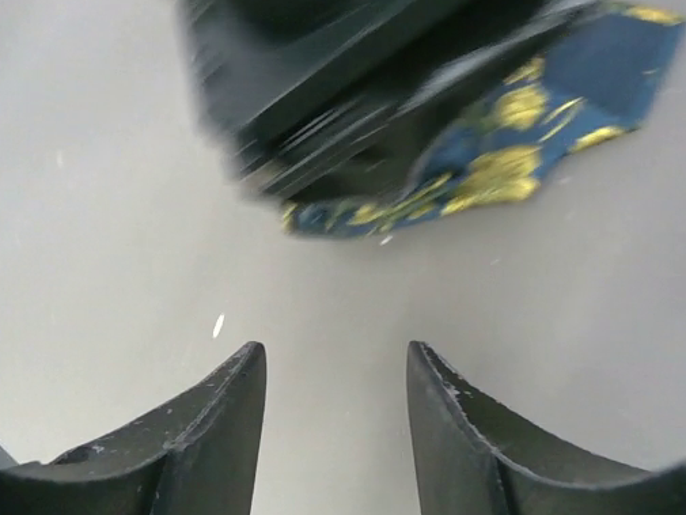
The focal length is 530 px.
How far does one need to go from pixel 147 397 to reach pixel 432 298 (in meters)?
0.14

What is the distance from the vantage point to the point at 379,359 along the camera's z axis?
0.23 metres

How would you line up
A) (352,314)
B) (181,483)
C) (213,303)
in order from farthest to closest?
(213,303)
(352,314)
(181,483)

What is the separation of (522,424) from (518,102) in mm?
170

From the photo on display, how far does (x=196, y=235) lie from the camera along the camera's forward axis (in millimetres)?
268

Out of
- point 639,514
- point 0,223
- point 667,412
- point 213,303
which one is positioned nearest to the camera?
point 639,514

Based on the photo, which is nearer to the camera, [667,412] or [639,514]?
[639,514]

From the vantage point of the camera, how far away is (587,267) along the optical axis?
0.21 meters

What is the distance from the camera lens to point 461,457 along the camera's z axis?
81mm

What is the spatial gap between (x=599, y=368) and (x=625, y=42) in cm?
13.7

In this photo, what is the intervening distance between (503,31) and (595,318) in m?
0.13

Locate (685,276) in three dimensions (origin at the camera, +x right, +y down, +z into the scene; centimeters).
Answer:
(13.3, 0.7, 20.3)

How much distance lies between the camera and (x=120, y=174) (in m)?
0.29

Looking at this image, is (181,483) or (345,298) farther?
(345,298)

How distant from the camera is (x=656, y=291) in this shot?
0.671 ft

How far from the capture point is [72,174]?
299mm

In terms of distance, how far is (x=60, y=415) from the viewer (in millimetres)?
268

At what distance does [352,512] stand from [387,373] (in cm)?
6.0

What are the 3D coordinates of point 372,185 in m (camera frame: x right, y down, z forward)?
(0.011, -0.026, 0.194)

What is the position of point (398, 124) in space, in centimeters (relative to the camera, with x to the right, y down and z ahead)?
(1.4, -3.3, 13.6)

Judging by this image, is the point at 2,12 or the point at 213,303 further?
the point at 2,12

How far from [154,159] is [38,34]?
128 mm

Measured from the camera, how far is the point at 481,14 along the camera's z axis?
124 mm
